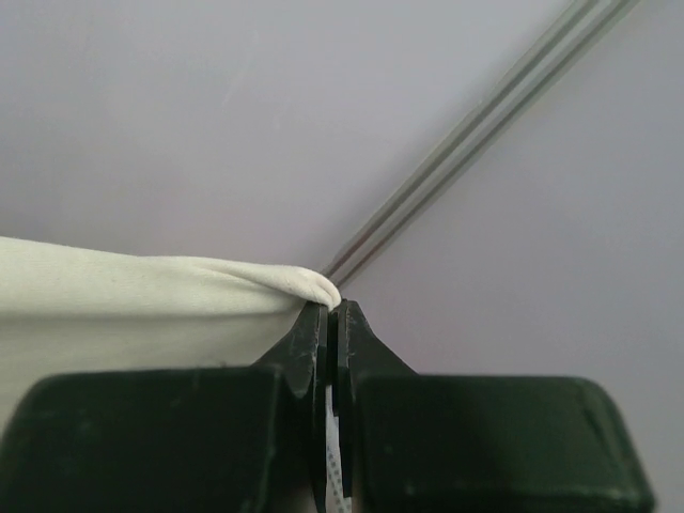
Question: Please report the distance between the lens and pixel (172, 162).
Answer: It's roughly 37.1 centimeters from the lens.

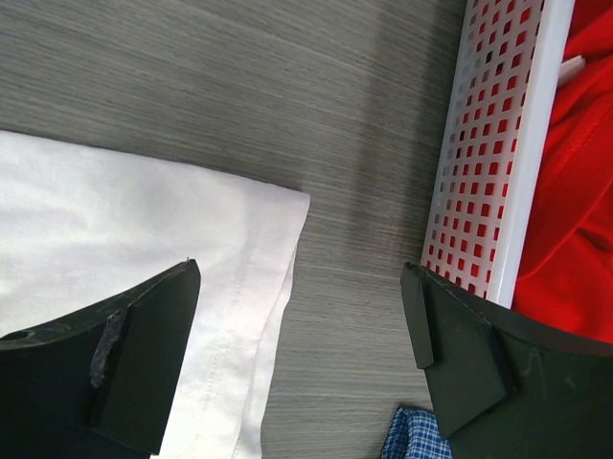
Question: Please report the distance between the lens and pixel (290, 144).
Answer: It's roughly 22.6 centimeters from the lens.

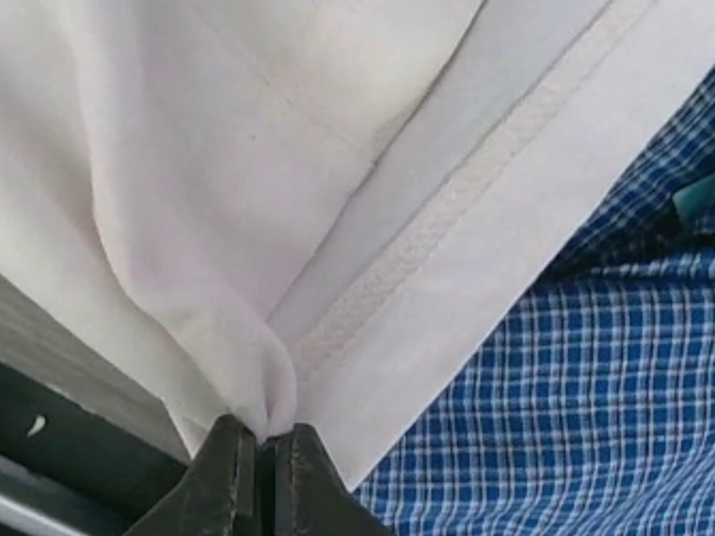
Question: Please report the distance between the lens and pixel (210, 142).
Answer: It's roughly 17.0 centimeters from the lens.

